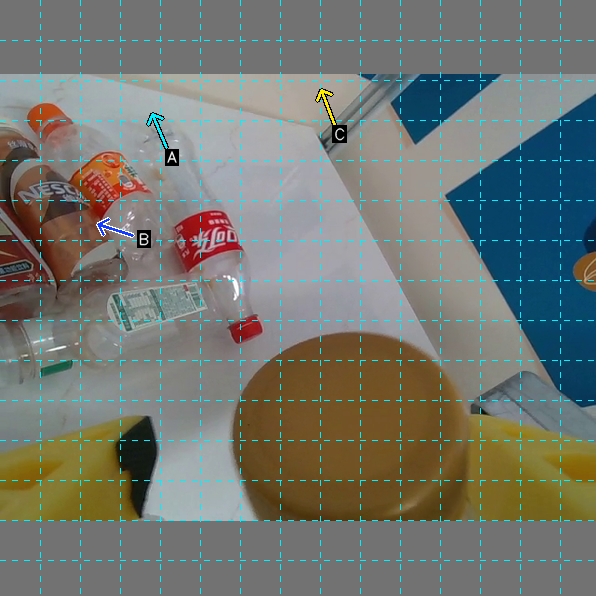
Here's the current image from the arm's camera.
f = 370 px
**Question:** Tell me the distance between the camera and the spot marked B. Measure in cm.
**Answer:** I'd say 27.3 centimeters.

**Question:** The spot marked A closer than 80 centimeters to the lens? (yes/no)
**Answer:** yes

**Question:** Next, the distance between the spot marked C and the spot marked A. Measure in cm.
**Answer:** Around 31.4 centimeters, point to point.

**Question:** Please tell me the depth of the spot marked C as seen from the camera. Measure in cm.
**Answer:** Its depth is about 62.7 centimeters.

